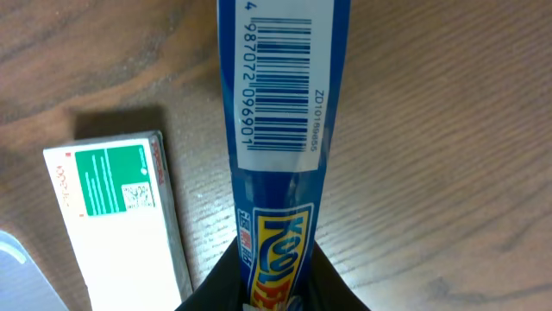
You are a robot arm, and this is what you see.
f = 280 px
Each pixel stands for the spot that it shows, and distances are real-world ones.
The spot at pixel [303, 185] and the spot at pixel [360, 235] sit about 5 in from each other.
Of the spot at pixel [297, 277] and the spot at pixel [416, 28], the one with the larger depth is the spot at pixel [416, 28].
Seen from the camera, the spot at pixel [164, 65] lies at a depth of 6 in.
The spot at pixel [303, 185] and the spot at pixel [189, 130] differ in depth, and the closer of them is the spot at pixel [303, 185].
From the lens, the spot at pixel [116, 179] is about 5 in away.
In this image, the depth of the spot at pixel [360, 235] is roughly 7 in.
